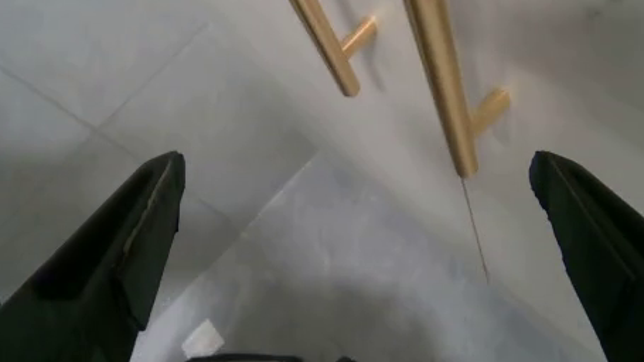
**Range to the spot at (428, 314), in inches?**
27.8

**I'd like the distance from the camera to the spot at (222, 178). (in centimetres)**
78.7

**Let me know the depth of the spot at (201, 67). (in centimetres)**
64.8

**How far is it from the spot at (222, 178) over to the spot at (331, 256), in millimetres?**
230

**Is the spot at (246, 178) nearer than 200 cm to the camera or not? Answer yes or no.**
yes

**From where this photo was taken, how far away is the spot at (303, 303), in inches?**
31.2

